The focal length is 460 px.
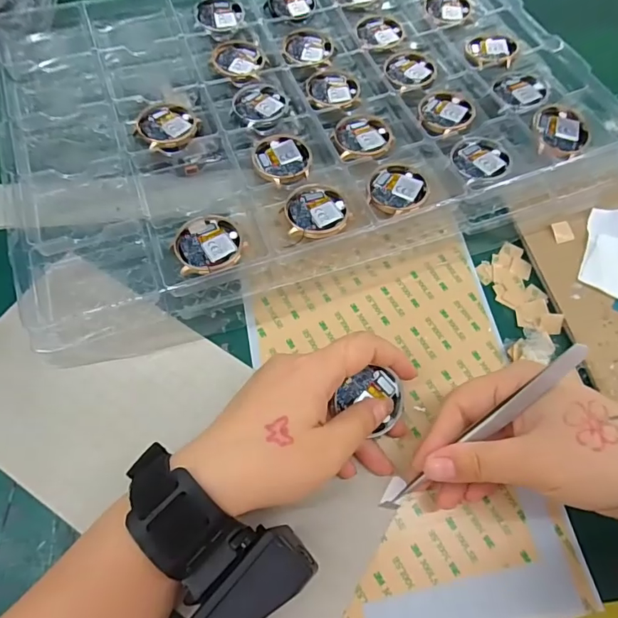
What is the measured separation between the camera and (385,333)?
0.317m

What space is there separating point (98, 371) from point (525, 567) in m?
0.282

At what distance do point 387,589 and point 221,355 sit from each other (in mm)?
167

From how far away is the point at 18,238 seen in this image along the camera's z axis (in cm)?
29.4

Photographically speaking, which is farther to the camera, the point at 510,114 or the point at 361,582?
the point at 510,114

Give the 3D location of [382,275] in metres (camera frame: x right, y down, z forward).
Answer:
(0.053, -0.025, 0.335)

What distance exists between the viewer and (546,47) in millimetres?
394

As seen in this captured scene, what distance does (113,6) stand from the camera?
0.404m

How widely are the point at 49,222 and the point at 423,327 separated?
10.52 inches

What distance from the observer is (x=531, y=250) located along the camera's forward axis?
34.0 cm

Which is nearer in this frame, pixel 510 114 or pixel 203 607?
pixel 203 607

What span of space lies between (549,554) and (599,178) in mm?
273

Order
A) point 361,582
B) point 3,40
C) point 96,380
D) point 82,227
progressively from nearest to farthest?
point 361,582
point 96,380
point 82,227
point 3,40

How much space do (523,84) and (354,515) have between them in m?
0.360

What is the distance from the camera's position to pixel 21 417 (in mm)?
285

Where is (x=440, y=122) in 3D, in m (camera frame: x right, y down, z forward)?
(0.105, -0.149, 0.369)

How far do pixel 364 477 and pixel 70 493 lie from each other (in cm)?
17.2

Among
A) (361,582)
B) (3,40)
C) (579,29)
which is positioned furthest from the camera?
(579,29)

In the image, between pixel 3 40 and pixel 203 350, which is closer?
pixel 203 350

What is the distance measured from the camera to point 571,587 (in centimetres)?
25.8

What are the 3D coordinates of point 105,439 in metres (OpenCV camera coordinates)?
(-0.123, 0.079, 0.280)

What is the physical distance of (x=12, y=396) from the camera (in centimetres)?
28.9

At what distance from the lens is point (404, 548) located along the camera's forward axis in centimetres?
26.2
